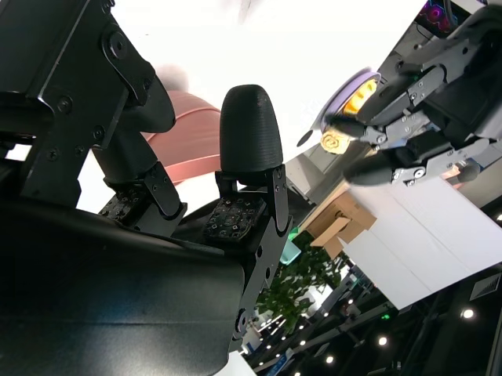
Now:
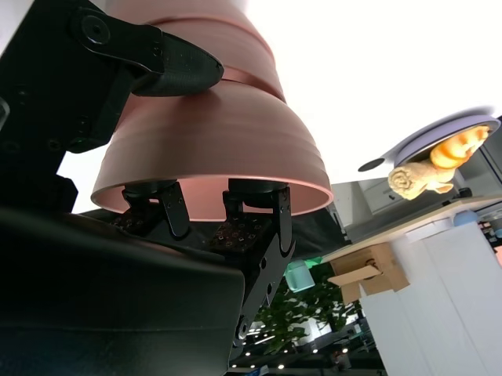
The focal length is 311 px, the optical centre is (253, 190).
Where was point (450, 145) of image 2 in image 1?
[354, 102]
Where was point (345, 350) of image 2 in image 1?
[351, 301]
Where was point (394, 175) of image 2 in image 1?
[325, 140]
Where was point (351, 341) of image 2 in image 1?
[352, 290]
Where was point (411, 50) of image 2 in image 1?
[299, 57]
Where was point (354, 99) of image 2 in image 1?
[274, 101]
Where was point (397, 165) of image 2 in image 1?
[323, 131]
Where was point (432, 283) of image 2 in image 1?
[393, 210]
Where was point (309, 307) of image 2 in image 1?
[305, 277]
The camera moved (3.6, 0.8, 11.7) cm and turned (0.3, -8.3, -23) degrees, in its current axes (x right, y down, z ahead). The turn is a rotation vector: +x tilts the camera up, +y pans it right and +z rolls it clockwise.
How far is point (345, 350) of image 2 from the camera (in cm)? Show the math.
Same point in image 1: (351, 301)
Lens distortion: small
Without the rotation = (351, 301) rotated by (-0.3, 8.3, 23) degrees = (347, 348)
Disparity in x = 347 - 345 = 2 px, too small to triangulate
Depth: about 425.7 cm
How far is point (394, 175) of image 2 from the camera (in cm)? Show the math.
Same point in image 1: (325, 140)
Lens distortion: small
Without the rotation = (325, 140) rotated by (-0.3, 8.3, 23) degrees = (388, 182)
Disparity in y = 182 - 175 = 7 px, too small to triangulate
Depth: about 57.8 cm
